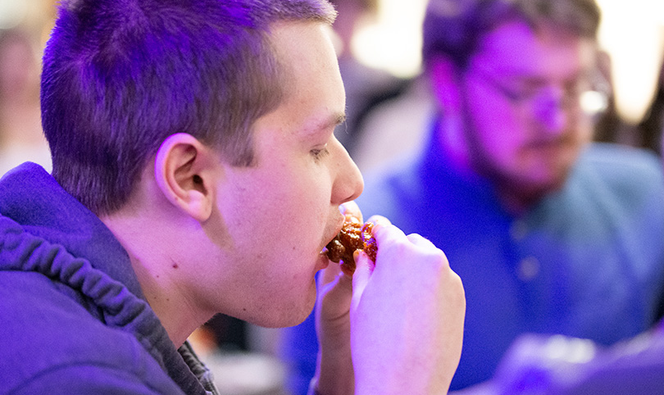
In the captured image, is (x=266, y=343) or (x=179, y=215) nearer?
(x=179, y=215)

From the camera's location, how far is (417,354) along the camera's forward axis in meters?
1.07

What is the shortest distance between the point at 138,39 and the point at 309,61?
29cm

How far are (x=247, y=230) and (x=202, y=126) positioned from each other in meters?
0.19

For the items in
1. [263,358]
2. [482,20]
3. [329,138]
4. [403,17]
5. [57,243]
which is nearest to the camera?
[57,243]

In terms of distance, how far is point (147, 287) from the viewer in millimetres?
1161

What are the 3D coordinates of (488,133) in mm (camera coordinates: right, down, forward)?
(502, -207, 2199)

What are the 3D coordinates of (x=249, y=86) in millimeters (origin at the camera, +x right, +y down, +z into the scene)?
(-135, -182, 1118)

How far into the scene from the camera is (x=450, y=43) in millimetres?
2275

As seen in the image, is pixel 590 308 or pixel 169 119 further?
pixel 590 308

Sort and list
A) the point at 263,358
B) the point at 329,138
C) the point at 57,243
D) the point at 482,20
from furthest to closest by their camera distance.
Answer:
the point at 263,358
the point at 482,20
the point at 329,138
the point at 57,243

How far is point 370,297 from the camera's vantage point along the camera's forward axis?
1.13 m

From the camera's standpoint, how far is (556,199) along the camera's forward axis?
7.60 ft

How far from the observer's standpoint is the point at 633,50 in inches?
250

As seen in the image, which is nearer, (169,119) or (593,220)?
(169,119)

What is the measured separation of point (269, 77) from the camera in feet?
3.72

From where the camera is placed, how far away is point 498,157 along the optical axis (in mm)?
2178

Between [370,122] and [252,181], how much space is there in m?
3.28

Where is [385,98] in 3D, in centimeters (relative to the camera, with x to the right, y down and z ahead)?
(36, -67, 464)

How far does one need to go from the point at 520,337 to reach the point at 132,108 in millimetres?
1525

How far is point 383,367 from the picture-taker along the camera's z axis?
1056 millimetres

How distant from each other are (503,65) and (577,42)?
0.23 meters

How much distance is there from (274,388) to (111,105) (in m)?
2.78
